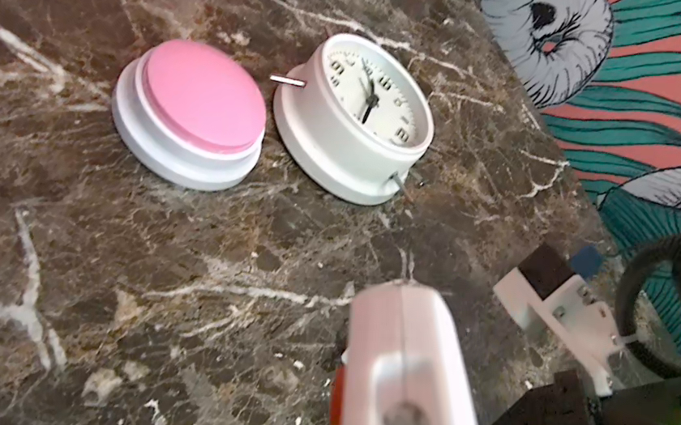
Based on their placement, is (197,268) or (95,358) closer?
(95,358)

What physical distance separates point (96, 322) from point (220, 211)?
3.65 inches

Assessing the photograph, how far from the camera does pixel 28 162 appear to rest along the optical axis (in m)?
0.28

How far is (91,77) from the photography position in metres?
0.32

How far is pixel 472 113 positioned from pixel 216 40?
296 millimetres

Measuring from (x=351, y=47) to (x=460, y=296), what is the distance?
0.20 metres

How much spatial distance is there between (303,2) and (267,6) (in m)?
0.05

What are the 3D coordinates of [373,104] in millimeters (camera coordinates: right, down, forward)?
(25, -72, 389)

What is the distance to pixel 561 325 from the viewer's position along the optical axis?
303mm

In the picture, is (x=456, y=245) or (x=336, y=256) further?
(x=456, y=245)

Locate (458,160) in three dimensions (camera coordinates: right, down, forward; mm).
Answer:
(115, -47, 517)

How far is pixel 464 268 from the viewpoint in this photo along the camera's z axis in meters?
0.44

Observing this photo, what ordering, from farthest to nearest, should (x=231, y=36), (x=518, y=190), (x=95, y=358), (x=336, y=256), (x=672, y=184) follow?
(x=672, y=184), (x=518, y=190), (x=231, y=36), (x=336, y=256), (x=95, y=358)

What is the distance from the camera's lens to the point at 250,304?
30.6 centimetres

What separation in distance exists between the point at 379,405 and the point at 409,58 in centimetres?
51.9

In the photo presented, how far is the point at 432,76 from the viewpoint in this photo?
1.871ft

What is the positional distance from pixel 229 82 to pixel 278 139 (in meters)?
0.06

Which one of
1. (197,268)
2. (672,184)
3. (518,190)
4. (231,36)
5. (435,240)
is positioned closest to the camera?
(197,268)

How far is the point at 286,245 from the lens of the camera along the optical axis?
34.2cm

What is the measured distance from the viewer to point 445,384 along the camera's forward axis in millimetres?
74

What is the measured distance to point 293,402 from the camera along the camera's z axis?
292 mm

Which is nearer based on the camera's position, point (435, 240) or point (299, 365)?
point (299, 365)

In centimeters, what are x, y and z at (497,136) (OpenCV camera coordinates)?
(17.6, -8.0, 59.6)
